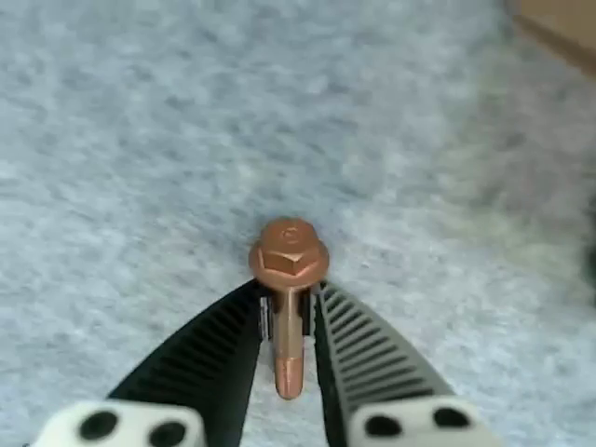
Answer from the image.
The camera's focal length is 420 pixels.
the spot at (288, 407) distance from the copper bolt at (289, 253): 0.083 m
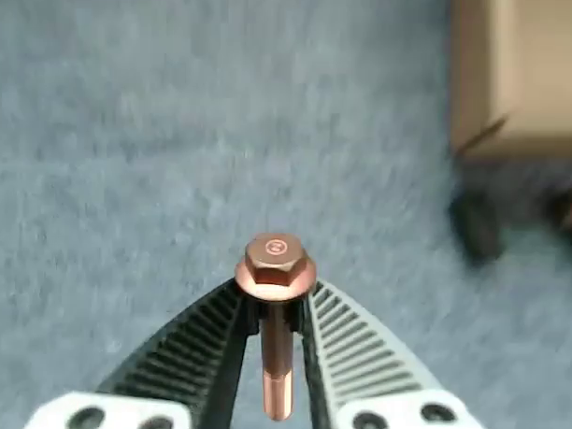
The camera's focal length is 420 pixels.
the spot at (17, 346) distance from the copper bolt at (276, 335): 0.223 m
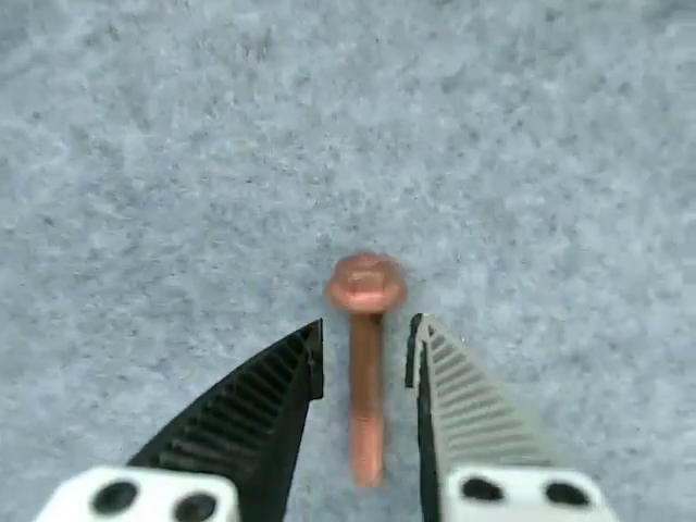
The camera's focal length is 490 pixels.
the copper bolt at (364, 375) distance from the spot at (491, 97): 0.079 m
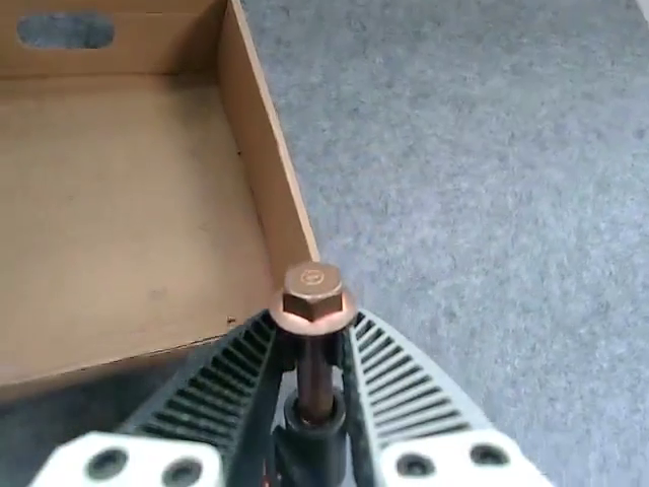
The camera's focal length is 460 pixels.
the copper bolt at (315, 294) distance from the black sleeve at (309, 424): 0.043 m
